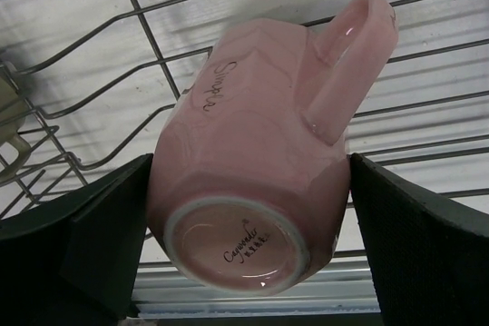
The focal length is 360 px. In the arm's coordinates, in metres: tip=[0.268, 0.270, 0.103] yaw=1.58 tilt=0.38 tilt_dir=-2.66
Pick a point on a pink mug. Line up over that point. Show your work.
Pink mug: pixel (249, 184)
Where the gripper would land: (250, 156)
Gap right in the image ≈ 0.007 m
Gap up in the image ≈ 0.024 m, after correcting for the viewing angle (in raw pixels, the point is below the landing spot)
Image right, in the arm's axes = (cos(yaw), sin(yaw)) = (cos(1.58), sin(1.58)) = (-0.009, 1.000)
Image up, in the arm's axes = (-sin(yaw), cos(yaw)) = (-1.000, -0.009)
Move = gap right · image right + gap up · image up = 0.007 · (-0.009, 1.000) + 0.024 · (-1.000, -0.009) = (-0.024, 0.007) m
New position = tip + move = (0.268, 0.270) + (-0.024, 0.007) = (0.244, 0.277) m
Length of the move = √((-0.024)² + 0.007²) = 0.025 m
Lined up already (within 0.02 m)? 0.025 ≥ 0.02, so no
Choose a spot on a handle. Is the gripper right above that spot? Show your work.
Handle: pixel (356, 44)
Where the gripper would land: (250, 156)
Gap right in the image ≈ 0.036 m
Gap up in the image ≈ 0.050 m
Image right, in the arm's axes = (cos(yaw), sin(yaw)) = (cos(1.58), sin(1.58)) = (-0.009, 1.000)
Image up, in the arm's axes = (-sin(yaw), cos(yaw)) = (-1.000, -0.009)
Move = gap right · image right + gap up · image up = 0.036 · (-0.009, 1.000) + 0.050 · (-1.000, -0.009) = (-0.050, 0.036) m
New position = tip + move = (0.268, 0.270) + (-0.050, 0.036) = (0.218, 0.306) m
Length of the move = √((-0.050)² + 0.036²) = 0.062 m
Lined up (within 0.02 m)? 0.062 ≥ 0.02, so no
